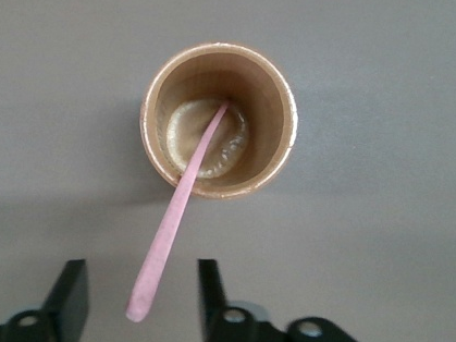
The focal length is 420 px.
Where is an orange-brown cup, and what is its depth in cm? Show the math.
Pixel: (287, 137)
Edges: (139, 120), (296, 120)
Size in the image = 296 - 139 = 157 px
Real size ≈ 7.5 cm
Distance from the camera = focal length × real size / size in the image = 420 × 7.5 / 157 = 20.1 cm
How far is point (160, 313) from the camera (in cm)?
31.9
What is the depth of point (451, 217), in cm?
31.3
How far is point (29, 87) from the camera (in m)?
0.340
